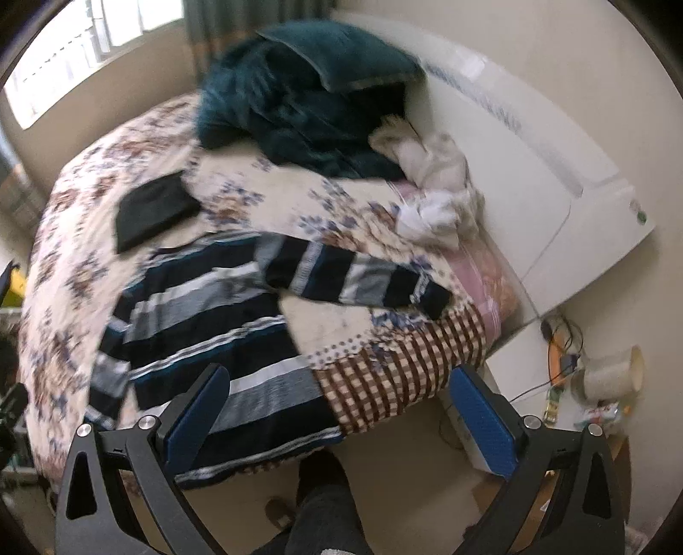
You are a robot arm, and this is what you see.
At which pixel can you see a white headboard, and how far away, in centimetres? (533, 179), 47.8 cm
